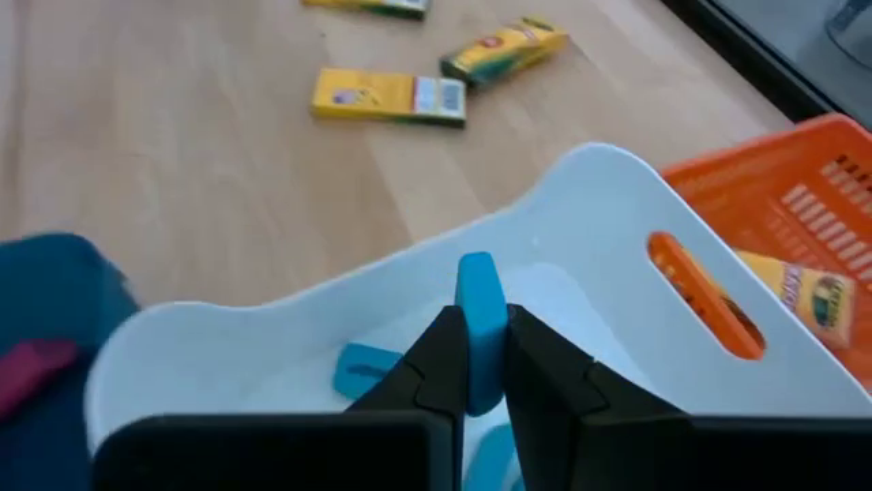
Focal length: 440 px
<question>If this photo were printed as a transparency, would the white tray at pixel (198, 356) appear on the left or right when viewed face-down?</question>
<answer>Right.</answer>
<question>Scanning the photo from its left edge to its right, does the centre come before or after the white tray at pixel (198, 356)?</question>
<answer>After.</answer>
